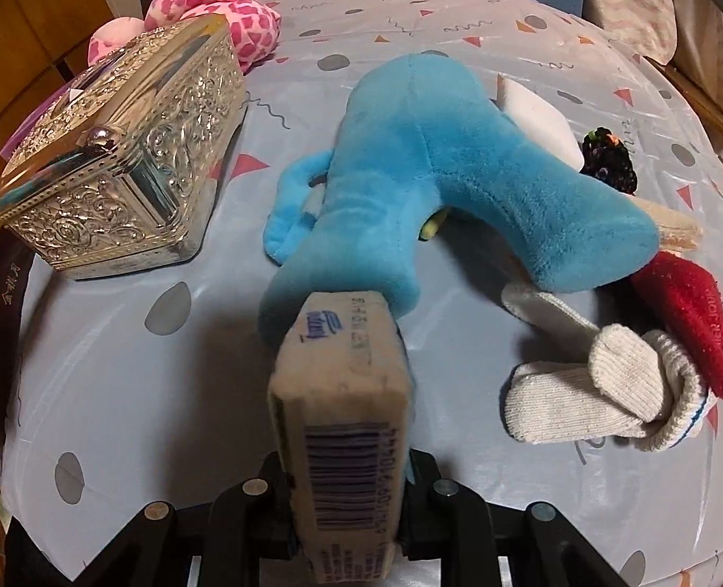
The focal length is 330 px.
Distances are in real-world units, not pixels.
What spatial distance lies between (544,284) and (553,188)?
0.117 feet

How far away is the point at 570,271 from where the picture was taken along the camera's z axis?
100 millimetres

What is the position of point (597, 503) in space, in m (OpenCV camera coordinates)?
(0.107, 0.087, 0.094)

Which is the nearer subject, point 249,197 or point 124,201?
point 124,201

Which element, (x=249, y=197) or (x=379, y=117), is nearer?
(x=379, y=117)

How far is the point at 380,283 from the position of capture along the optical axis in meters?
0.107

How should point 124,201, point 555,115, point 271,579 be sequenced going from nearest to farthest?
1. point 271,579
2. point 124,201
3. point 555,115

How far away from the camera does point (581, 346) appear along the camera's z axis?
110 millimetres

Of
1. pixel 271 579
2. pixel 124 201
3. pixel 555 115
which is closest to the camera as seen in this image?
pixel 271 579

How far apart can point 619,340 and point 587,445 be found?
0.179 feet

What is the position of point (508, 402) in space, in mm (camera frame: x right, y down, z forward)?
(60, 42, 118)

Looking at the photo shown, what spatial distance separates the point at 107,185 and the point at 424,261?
148 mm

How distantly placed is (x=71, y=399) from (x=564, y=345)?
260 millimetres

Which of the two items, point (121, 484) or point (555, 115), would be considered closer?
point (121, 484)

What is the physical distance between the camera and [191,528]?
0.053 metres

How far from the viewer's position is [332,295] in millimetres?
90

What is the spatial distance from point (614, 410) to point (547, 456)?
35 millimetres

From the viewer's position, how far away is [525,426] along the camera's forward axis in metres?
0.110

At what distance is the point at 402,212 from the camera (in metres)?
0.118

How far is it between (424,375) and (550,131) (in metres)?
0.159

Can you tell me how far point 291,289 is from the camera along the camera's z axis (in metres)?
0.112

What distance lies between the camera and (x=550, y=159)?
105 mm

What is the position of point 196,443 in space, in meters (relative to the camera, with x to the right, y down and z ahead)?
(-0.072, 0.063, 0.118)
